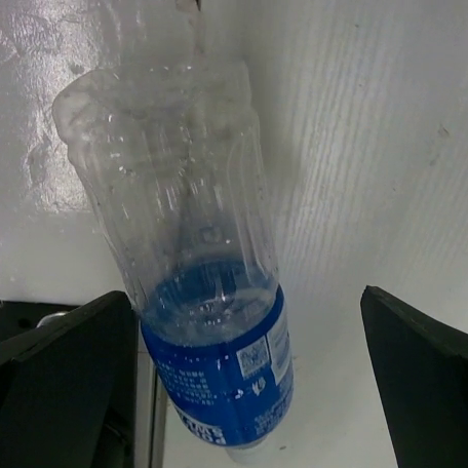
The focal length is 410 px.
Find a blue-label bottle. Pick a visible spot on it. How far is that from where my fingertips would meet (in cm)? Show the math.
Where the fingertips would meet: at (244, 298), depth: about 14.9 cm
Blue-label bottle: at (210, 316), depth: about 16.7 cm
Ahead = object depth - fingertip depth = 16.7 - 14.9 = 1.8 cm
Right of the fingertips: about -1.4 cm
Down from the fingertips: about 1.0 cm
Distance = sqrt(ahead^2 + right^2 + down^2) = sqrt(1.8^2 + (-1.4)^2 + 1.0^2) = 2.5 cm
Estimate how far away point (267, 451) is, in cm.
29.6
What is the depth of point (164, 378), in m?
0.172
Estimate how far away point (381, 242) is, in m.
0.216
